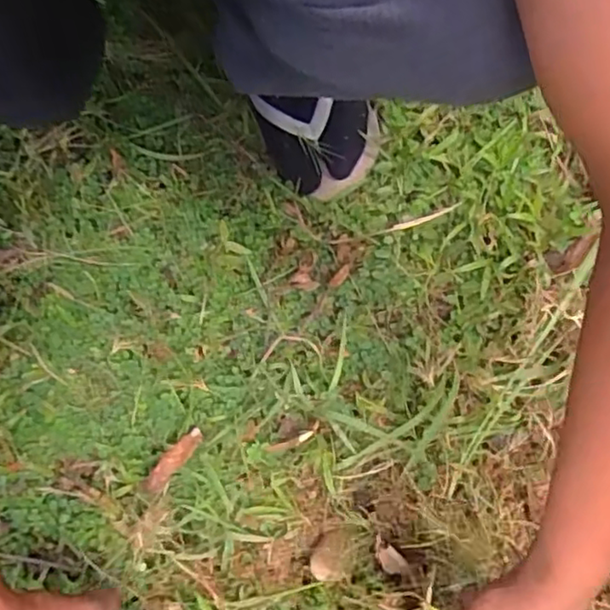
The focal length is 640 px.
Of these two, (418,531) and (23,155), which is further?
(23,155)

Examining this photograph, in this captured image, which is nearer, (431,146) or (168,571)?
(168,571)

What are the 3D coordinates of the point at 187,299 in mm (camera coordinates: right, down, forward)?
(-100, -5, 544)

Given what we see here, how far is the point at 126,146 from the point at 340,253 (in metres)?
0.215

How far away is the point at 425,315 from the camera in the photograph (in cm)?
55.7

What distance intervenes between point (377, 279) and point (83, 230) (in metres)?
0.258

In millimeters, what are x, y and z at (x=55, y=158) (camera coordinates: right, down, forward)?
(-214, -126, 553)

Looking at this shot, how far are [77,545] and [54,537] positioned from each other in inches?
0.88

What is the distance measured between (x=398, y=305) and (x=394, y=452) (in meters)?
0.128

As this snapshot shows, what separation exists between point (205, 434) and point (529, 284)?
0.299 metres

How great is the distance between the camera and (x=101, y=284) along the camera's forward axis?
55.0 cm

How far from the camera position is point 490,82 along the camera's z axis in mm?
259

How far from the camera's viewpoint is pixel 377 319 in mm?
559

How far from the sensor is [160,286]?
1.794ft

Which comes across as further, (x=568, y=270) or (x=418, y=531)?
(x=568, y=270)

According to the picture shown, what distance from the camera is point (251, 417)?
1.715ft

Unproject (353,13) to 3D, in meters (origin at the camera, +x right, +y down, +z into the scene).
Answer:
(0.019, -0.113, 0.249)

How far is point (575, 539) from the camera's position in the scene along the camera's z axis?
0.323 metres

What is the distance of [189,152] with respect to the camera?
1.869 ft

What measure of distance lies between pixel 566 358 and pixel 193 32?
0.440 m

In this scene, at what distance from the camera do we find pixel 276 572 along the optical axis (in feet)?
1.646
